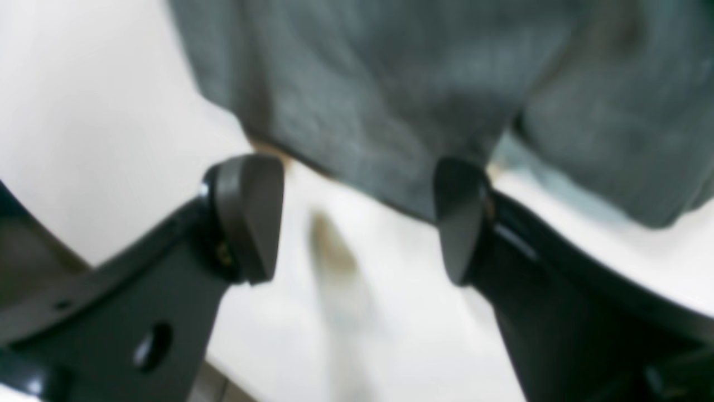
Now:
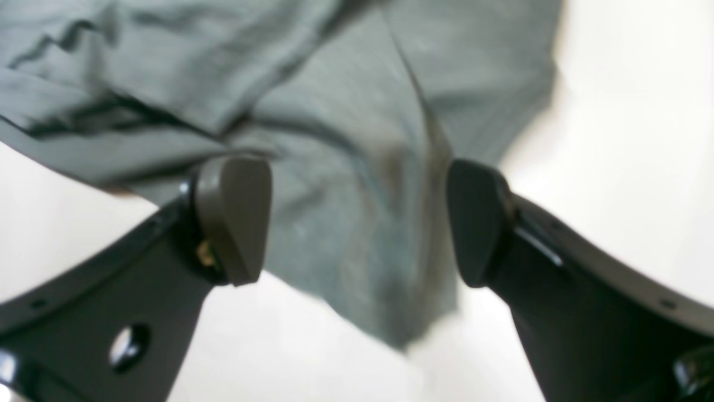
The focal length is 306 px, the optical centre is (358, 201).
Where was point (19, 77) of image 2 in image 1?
out of view
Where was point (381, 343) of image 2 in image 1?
[596, 223]
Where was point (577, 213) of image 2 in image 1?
out of view
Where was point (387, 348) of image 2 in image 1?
[607, 232]
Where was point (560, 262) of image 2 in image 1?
on the gripper
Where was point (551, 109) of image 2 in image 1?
out of view
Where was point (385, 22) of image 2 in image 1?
out of view
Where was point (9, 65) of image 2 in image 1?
out of view
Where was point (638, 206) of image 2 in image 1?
out of view
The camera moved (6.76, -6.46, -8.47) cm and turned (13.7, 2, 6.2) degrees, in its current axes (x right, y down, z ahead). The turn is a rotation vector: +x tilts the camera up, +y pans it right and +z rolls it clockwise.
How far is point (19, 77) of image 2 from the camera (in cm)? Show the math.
Match in image 1: out of view, so can't triangulate
Depth ≈ 27.3 cm
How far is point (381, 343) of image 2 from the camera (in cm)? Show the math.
Match in image 1: (596, 223)
Lens distortion: small
Without the rotation = (596, 223) rotated by (-13.7, -2, -6.2) degrees = (592, 271)
Disparity in x = 592 - 381 = 211 px
Pixels from centre = 592 - 358 = 234 px
Depth = (focal length * move right - pixels from centre * move ahead) / disparity = (306 * 6.76 - 234 * (-8.47)) / 211 = (2068.56 - (-1981.98)) / 211 = 4050.54 / 211 = 19.2 cm
